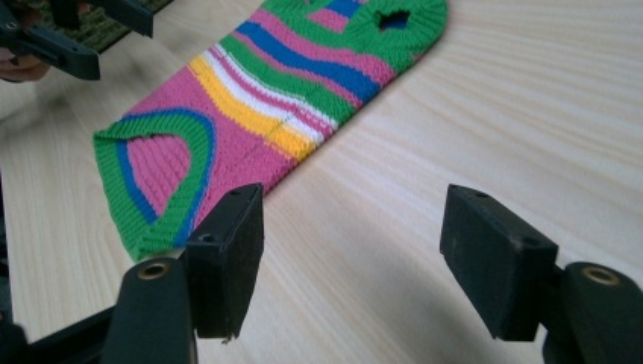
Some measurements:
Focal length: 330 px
In camera coordinates, point [43, 208] has a depth of 24.8 cm.
Seen from the camera, point [580, 264] lies at a depth of 6.5 cm.
The depth of point [81, 188] is 24.5 cm.
From the camera's viewpoint, the closer of point [402, 294] and point [516, 228] is point [516, 228].
As far as I can tell, point [246, 211] is 8.2 cm from the camera.
The vector from point [580, 264] to point [43, 208] has a length of 31.9 cm.
Measured point to point, point [516, 228] and point [402, 294] are 7.0 cm apart.
Point [567, 299] appears at a camera distance of 6.0 cm.
